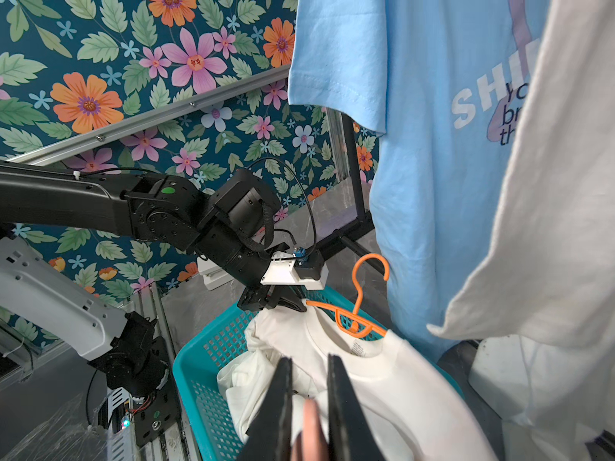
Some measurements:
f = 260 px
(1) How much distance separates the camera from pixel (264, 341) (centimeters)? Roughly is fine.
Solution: 44
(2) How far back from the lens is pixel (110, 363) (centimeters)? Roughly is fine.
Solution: 42
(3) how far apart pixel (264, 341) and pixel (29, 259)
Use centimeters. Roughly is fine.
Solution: 34
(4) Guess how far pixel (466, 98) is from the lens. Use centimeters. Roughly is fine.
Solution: 25
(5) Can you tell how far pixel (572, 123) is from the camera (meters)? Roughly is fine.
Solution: 0.10
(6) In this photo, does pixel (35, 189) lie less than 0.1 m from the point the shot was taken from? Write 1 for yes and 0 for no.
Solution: 0
